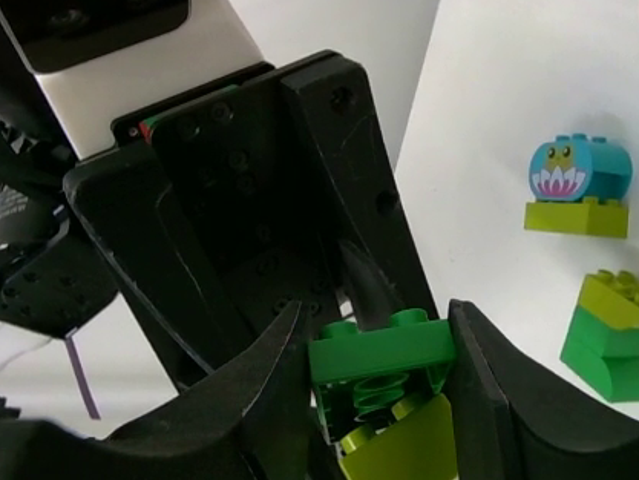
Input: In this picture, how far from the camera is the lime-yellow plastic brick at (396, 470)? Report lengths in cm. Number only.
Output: 14.4
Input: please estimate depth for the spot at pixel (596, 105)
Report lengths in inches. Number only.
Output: 14.8
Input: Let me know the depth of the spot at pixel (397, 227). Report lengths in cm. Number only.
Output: 17.4
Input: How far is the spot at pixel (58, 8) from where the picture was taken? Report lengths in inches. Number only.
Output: 5.5
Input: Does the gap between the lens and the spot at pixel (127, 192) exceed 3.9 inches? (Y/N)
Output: Y.
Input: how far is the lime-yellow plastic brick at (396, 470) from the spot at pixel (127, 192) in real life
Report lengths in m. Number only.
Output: 0.093
